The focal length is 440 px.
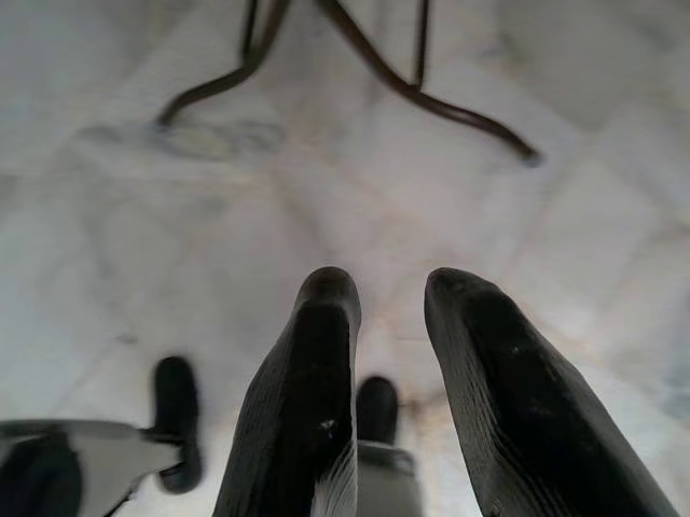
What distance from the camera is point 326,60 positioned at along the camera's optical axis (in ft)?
2.640

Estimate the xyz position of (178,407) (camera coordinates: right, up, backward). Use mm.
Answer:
(-239, -221, -625)

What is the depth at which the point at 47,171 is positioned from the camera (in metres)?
0.828

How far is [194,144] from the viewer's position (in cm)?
79.5

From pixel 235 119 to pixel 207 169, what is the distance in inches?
4.24

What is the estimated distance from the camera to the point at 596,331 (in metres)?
0.636

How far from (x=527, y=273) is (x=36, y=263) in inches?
33.28

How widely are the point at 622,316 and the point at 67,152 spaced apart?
3.283 feet

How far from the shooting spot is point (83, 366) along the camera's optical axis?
70.0cm

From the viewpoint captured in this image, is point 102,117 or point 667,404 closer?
point 667,404

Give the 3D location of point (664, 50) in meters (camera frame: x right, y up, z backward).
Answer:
(0.609, 0.388, -0.827)

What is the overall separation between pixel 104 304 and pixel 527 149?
2.451 ft

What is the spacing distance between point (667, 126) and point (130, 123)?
0.998m

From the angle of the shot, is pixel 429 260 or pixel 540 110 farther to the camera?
pixel 540 110

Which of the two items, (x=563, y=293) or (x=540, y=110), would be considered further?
(x=540, y=110)

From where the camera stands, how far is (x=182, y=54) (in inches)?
33.07

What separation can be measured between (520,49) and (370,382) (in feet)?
2.220

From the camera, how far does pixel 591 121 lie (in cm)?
79.3

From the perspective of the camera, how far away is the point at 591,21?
2.755 feet

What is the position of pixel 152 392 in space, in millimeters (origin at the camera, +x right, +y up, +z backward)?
(-297, -214, -671)

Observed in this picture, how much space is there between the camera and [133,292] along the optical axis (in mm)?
727
